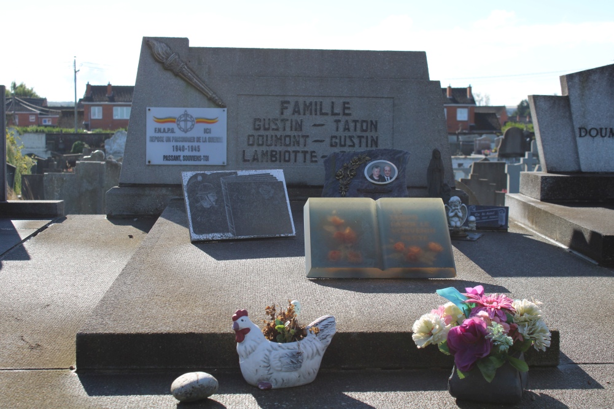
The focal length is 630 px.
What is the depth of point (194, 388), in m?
3.34
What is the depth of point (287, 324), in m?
3.67
